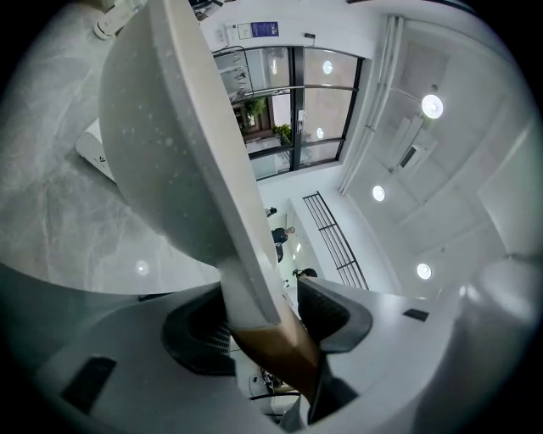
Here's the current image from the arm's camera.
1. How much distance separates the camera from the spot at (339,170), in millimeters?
3832mm
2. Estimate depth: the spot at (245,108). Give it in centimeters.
215.0cm
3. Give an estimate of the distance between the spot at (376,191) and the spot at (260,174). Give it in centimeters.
344.8cm
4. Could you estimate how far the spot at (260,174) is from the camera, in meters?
3.640m
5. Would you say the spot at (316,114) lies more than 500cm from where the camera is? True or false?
False
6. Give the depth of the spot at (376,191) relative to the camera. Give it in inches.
119.0in
